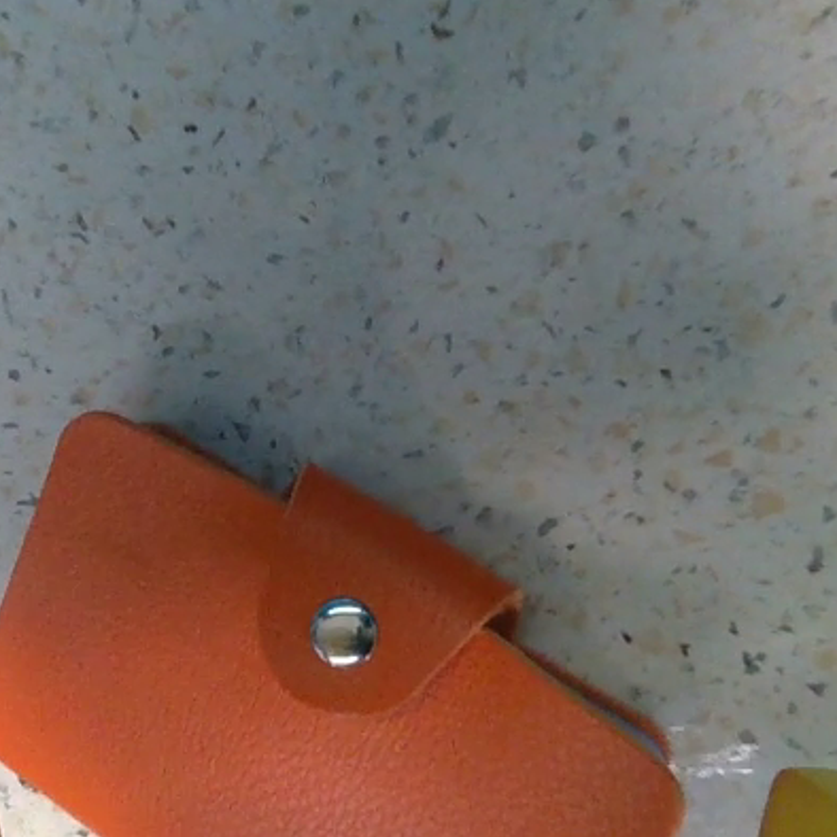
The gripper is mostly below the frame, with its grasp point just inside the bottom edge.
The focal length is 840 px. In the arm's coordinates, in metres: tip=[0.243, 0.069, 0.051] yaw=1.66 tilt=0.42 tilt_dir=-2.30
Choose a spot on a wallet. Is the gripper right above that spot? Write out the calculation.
Wallet: pixel (283, 697)
Going straight down, the gripper lands at: (424, 730)
Offset right in the picture ≈ -0.021 m
Offset up in the picture ≈ 0.003 m
Picture right, in the arm's axes = (cos(yaw), sin(yaw)) = (cos(1.66), sin(1.66)) = (-0.089, 0.996)
Picture up, in the arm's axes = (-sin(yaw), cos(yaw)) = (-0.996, -0.089)
Move = offset right × picture right + offset up × picture up = -0.021 × (-0.089, 0.996) + 0.003 × (-0.996, -0.089) = (-0.001, -0.021) m
Goal = tip + move = (0.243, 0.069) + (-0.001, -0.021) = (0.242, 0.048) m
Distance to move = √((-0.001)² + (-0.021)²) = 0.021 m
Lined up (within 0.02 m)? 0.021 ≥ 0.02, so no
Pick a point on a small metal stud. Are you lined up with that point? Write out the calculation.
Small metal stud: pixel (345, 634)
Going straight down, the gripper lands at: (424, 730)
Offset right in the picture ≈ -0.011 m
Offset up in the picture ≈ 0.014 m
Picture right, in the arm's axes = (cos(yaw), sin(yaw)) = (cos(1.66), sin(1.66)) = (-0.089, 0.996)
Picture up, in the arm's axes = (-sin(yaw), cos(yaw)) = (-0.996, -0.089)
Move = offset right × picture right + offset up × picture up = -0.011 × (-0.089, 0.996) + 0.014 × (-0.996, -0.089) = (-0.013, -0.012) m
Goal = tip + move = (0.243, 0.069) + (-0.013, -0.012) = (0.230, 0.057) m
Distance to move = √((-0.013)² + (-0.012)²) = 0.018 m
Lined up (within 0.02 m)? 0.018 < 0.02, so yes
